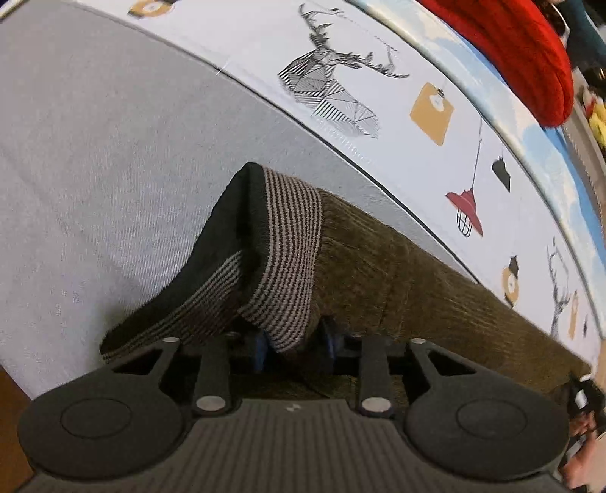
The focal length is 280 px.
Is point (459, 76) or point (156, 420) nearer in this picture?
point (156, 420)

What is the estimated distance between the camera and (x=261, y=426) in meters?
0.05

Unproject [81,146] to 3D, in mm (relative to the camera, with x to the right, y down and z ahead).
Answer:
(-191, -95, 184)

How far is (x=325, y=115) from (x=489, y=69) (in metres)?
0.58

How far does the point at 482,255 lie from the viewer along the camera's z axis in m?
0.32

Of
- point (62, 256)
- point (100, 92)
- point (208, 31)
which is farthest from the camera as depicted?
point (208, 31)

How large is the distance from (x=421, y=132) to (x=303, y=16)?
0.24 metres

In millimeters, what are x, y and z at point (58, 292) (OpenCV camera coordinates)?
(-186, 31, 162)

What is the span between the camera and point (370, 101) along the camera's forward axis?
0.979 feet

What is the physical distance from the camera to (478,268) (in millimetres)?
310

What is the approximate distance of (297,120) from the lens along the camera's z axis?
10.15 inches

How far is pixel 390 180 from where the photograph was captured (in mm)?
283

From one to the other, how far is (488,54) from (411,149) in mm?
548

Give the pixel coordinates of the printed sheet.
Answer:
[329, 94]

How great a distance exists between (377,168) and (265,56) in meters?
0.18

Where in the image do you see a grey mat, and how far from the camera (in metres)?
(94, 151), 0.189 metres

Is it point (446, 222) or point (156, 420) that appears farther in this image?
point (446, 222)

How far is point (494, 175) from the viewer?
36.8cm

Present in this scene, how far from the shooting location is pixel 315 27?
300 millimetres
